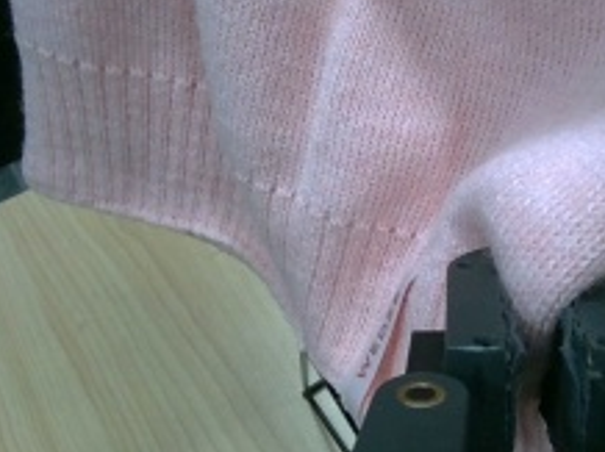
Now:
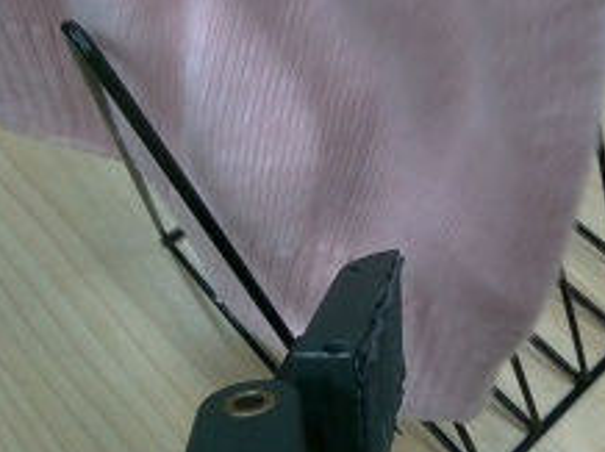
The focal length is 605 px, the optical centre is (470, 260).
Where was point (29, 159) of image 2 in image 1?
[205, 315]
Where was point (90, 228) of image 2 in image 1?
[248, 378]
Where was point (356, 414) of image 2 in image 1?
on the gripper
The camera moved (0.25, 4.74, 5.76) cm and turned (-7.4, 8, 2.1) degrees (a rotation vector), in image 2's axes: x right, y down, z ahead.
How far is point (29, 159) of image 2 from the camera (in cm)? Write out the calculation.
Same point in image 1: (205, 315)
Lens distortion: small
With the camera's turn undone = (205, 315) rotated by (7.4, -8, -2.1) degrees = (99, 250)
Parallax in y = 250 - 159 = 91 px
Pixels from centre = 250 - 260 = -10 px
Depth = (focal length · move down - pixels from centre · move ahead) / parallax = (605 · 4.74 - (-10) · 5.76) / 91 = (2867.7 - (-57.6)) / 91 = 2925.3 / 91 = 32.1 cm
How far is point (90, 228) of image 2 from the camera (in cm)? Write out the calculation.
Same point in image 1: (248, 378)
Lens distortion: small
With the camera's turn undone = (248, 378) rotated by (7.4, -8, -2.1) degrees = (155, 313)
Parallax in y = 313 - 228 = 85 px
Pixels from centre = 313 - 260 = 53 px
Depth = (focal length · move down - pixels from centre · move ahead) / parallax = (605 · 4.74 - 53 · 5.76) / 85 = (2867.7 - 305.28) / 85 = 2562.42 / 85 = 30.1 cm
